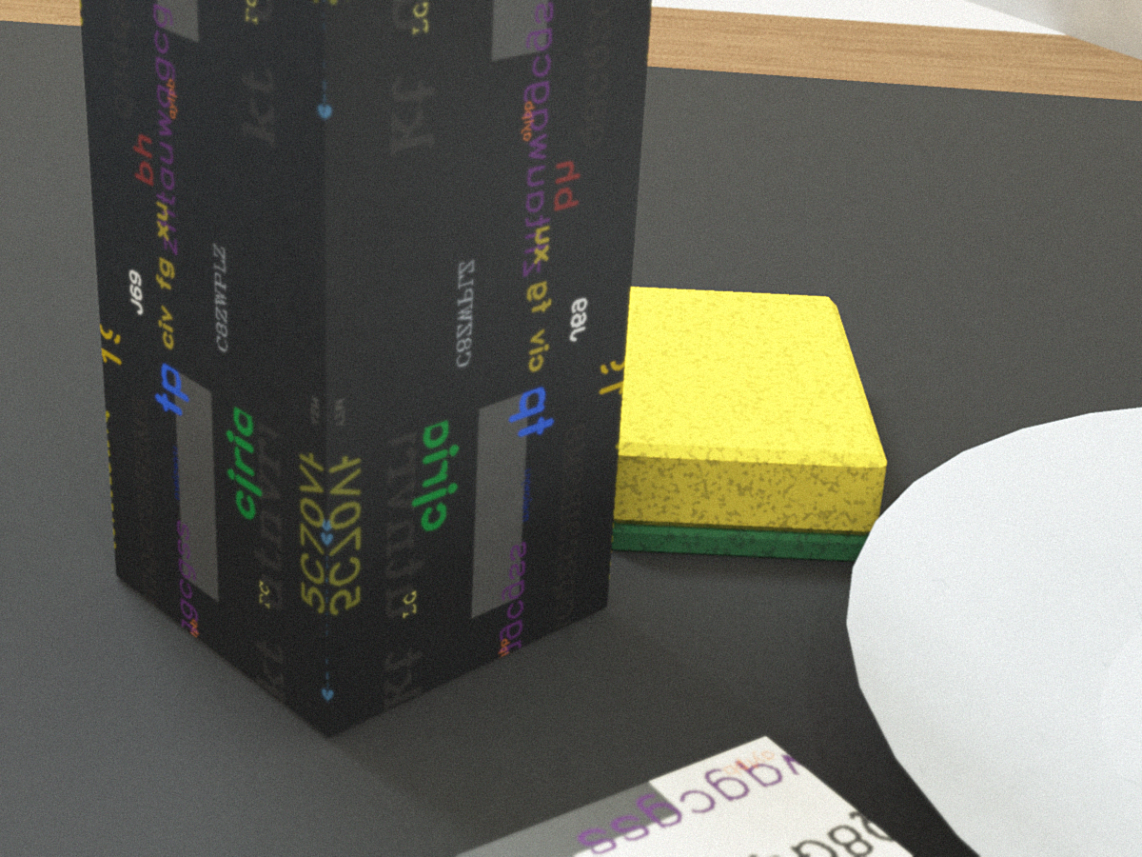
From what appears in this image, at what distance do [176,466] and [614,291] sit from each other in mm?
84

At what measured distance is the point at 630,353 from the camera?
41.2 cm

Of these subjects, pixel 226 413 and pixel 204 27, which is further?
pixel 226 413

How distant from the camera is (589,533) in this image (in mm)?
350

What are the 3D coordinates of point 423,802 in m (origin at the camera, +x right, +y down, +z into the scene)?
(-0.024, 0.061, 0.307)

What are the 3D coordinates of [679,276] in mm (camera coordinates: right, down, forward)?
(30, -42, 520)

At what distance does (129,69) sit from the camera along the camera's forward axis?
30.7 centimetres

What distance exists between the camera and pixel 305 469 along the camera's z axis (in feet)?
0.990

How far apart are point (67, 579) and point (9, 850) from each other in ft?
0.265

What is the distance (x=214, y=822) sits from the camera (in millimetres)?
300

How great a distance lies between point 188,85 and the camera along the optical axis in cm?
29.5

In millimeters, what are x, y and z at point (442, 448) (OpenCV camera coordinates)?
(-22, 3, 314)

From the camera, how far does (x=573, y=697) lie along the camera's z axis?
33.6 cm

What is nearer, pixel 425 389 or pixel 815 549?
pixel 425 389

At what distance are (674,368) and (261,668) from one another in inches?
4.77

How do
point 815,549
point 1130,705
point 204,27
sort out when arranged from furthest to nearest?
point 815,549, point 1130,705, point 204,27

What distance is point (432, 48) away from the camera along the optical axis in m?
0.280

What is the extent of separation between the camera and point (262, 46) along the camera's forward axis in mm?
277

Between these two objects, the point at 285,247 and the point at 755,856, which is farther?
the point at 285,247

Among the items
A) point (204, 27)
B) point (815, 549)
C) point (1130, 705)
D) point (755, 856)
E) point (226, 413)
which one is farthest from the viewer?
point (815, 549)

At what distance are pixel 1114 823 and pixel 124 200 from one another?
194 mm

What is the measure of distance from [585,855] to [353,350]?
0.287 ft

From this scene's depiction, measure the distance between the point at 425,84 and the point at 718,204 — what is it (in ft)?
0.988
